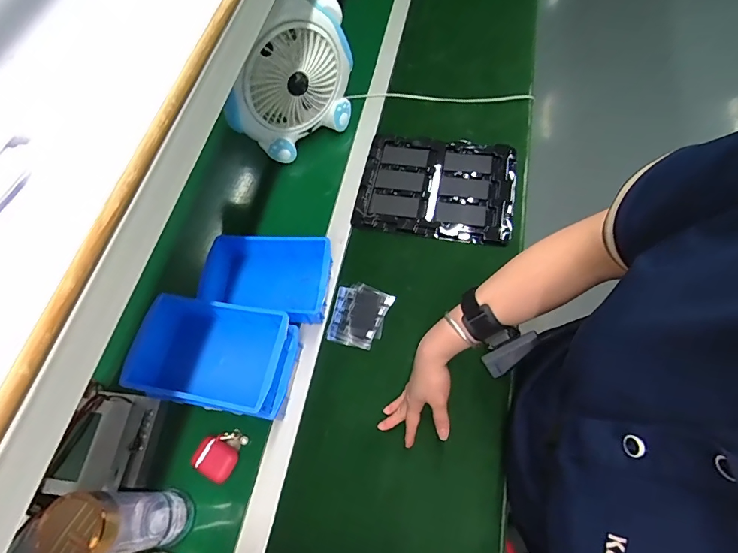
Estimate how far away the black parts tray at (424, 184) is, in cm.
82.3
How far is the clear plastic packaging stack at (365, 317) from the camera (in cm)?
69.9
